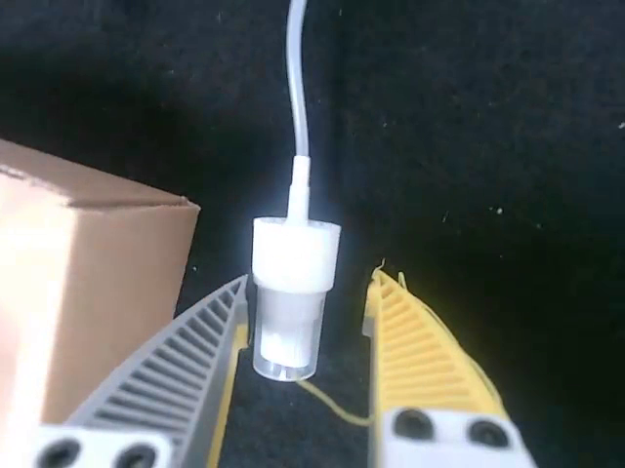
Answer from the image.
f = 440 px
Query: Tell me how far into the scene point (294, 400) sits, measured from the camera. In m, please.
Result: 0.143 meters
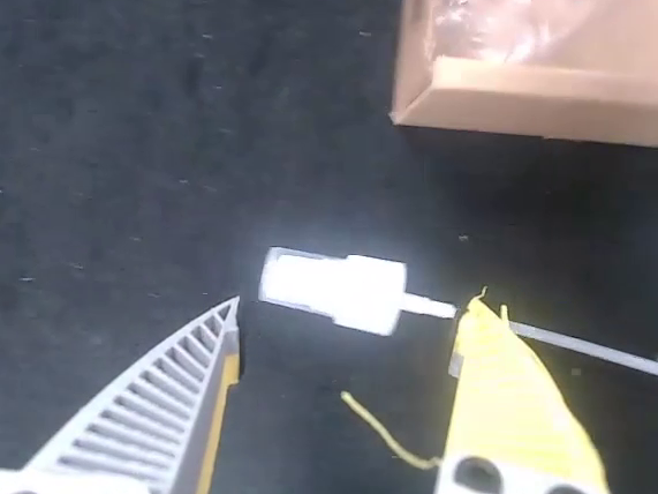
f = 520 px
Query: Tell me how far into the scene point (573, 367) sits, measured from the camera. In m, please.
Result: 0.180 meters
